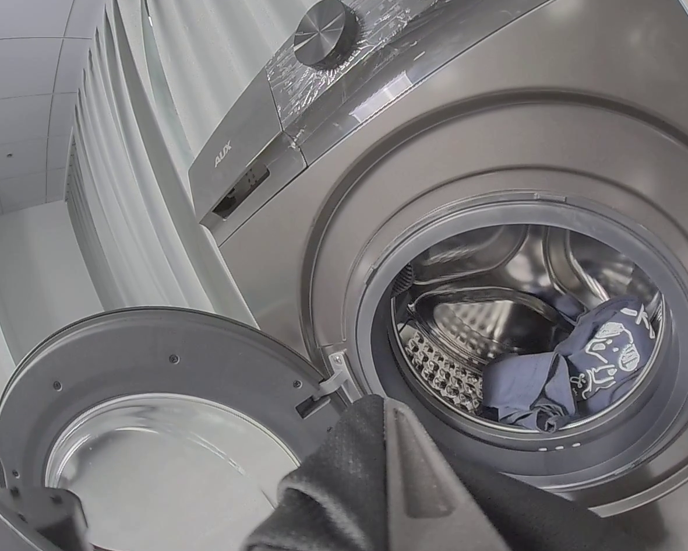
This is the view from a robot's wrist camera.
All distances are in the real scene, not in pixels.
The point at <534, 265> and the point at <329, 167> sit about 0.387 metres from each other.
Relative to the camera, the point at <534, 265> sits at a depth of 0.444 metres.
The camera is separated from the point at <267, 424> by 0.312 metres.
The depth of the point at <399, 119> is 0.206 metres.
Relative to the camera, the point at <329, 167> sits at a depth of 0.258 metres.
The camera sees the point at <349, 17> at a depth of 0.182 metres.
The depth of the point at <530, 34> is 0.132 metres.
The point at <324, 51> has a depth from the camera of 0.198 metres.
